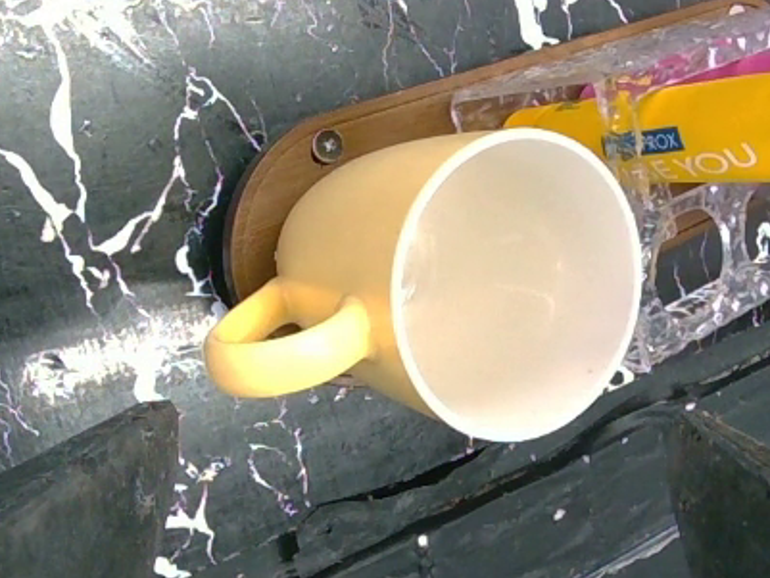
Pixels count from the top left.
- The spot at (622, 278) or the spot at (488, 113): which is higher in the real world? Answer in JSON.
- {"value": "spot at (622, 278)"}
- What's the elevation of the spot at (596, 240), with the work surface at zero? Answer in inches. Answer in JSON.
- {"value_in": 4.8}
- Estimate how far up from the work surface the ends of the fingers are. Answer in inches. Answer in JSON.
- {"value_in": 6.8}
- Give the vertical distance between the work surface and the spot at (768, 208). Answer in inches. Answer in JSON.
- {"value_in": 3.9}
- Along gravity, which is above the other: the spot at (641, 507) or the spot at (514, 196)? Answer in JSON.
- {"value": "spot at (514, 196)"}
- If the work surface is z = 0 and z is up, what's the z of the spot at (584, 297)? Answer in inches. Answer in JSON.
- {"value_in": 4.7}
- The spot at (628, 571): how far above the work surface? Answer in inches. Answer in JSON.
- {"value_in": 0.0}
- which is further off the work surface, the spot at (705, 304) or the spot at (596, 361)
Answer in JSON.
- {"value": "spot at (596, 361)"}
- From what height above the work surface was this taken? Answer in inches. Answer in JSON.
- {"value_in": 11.7}
